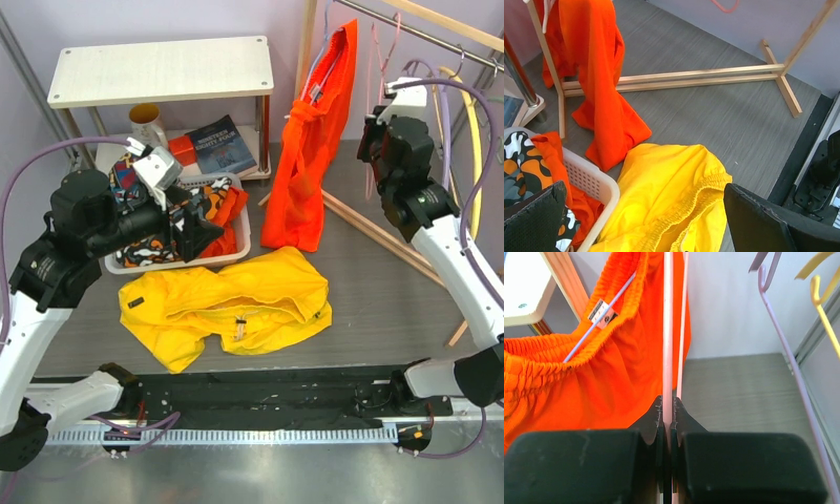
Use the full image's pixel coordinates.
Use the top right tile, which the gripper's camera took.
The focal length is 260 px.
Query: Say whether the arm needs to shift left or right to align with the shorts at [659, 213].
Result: Right, no doubt.
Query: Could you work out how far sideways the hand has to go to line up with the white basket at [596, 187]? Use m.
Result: Estimate: 0.100 m left.
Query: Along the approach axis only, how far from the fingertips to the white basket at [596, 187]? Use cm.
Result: The white basket at [596, 187] is 18.3 cm ahead.
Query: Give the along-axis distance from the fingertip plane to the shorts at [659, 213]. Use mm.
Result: Estimated 159 mm.
